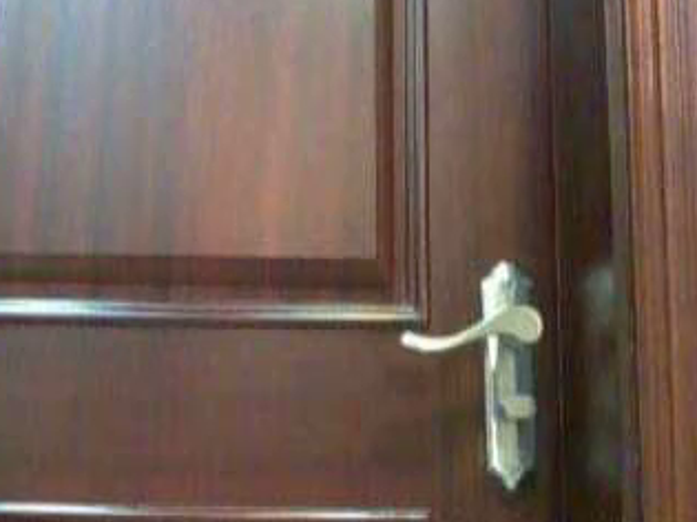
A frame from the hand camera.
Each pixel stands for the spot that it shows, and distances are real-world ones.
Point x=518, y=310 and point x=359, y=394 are 14 centimeters apart.
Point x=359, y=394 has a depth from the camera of 64 centimeters.
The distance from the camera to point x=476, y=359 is 66 centimeters.
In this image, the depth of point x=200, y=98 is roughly 66 centimeters.
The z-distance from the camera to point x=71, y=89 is 64 centimeters.
